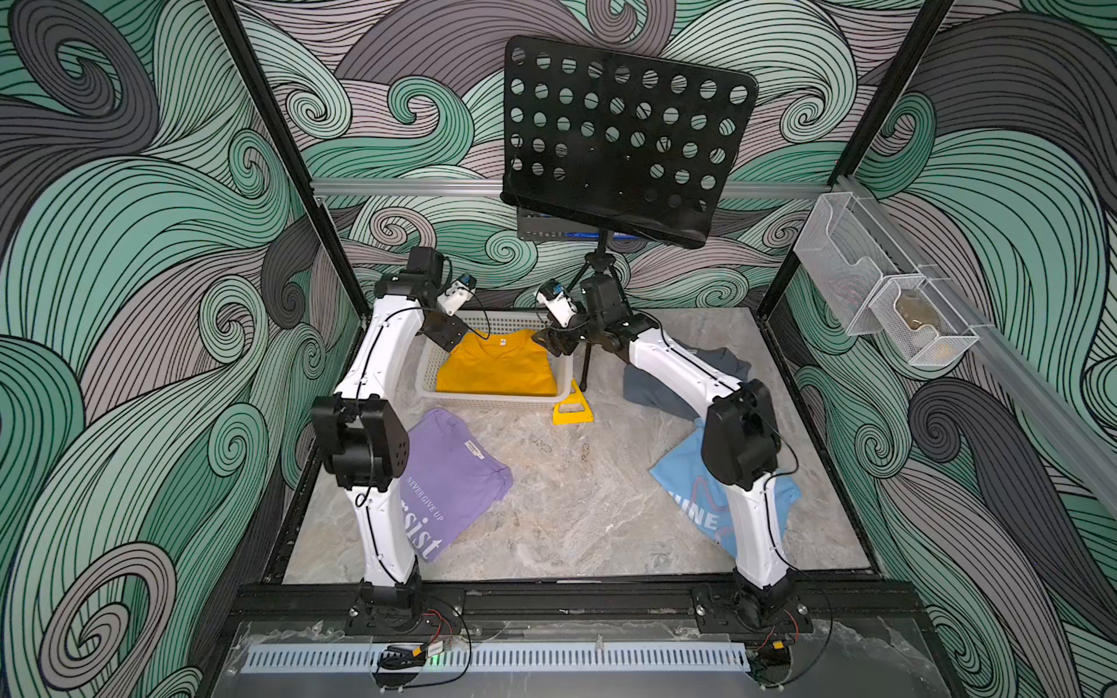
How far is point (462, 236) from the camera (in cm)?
109.1
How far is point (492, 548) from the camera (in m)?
0.82
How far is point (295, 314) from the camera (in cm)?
95.2
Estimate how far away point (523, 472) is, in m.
0.91
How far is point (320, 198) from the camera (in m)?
0.98
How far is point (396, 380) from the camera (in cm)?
57.9
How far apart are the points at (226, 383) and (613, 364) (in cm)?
82.9
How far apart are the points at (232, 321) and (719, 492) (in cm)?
99.2
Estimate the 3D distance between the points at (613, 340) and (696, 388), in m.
0.17
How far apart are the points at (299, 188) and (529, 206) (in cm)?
54.9
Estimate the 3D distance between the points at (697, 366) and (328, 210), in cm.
93.0
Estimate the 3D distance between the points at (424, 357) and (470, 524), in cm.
39.1
